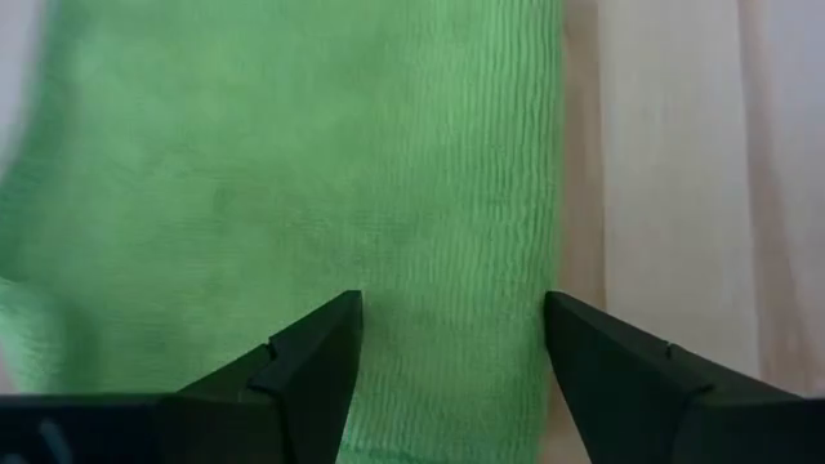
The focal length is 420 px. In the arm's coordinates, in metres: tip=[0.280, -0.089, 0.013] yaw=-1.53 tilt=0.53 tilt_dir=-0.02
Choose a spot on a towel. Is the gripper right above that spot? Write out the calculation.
Towel: pixel (290, 150)
Where the gripper would land: (453, 308)
Gap right in the image: about -0.046 m
Gap up in the image: about 0.046 m
Image right, in the arm's axes = (cos(yaw), sin(yaw)) = (cos(-1.53), sin(-1.53)) = (0.041, -0.999)
Image up, in the arm's axes = (-sin(yaw), cos(yaw)) = (0.999, 0.041)
Move = gap right * image right + gap up * image up = -0.046 * (0.041, -0.999) + 0.046 * (0.999, 0.041) = (0.044, 0.048) m
New position = tip + move = (0.280, -0.089) + (0.044, 0.048) = (0.324, -0.041) m
Length of the move = sqrt(0.044^2 + 0.048^2) = 0.065 m
Lined up (within 0.02 m)? 0.065 >= 0.02, so no
